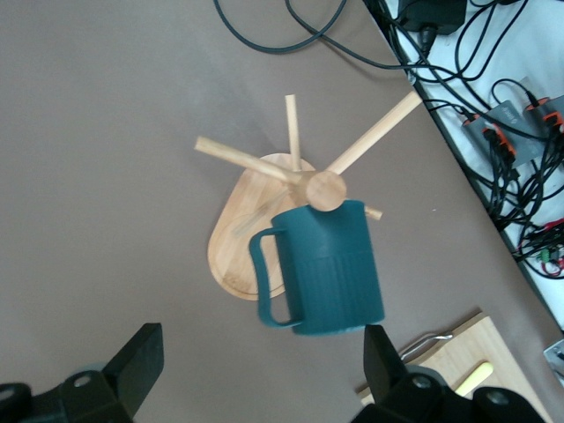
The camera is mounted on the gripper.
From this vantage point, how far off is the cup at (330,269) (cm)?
25.3 cm
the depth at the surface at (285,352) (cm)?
52.7 cm
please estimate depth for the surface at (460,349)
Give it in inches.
20.8 in
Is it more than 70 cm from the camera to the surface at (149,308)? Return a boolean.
False
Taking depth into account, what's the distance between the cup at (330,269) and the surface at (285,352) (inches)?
12.8 in
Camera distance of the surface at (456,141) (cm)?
51.4 cm
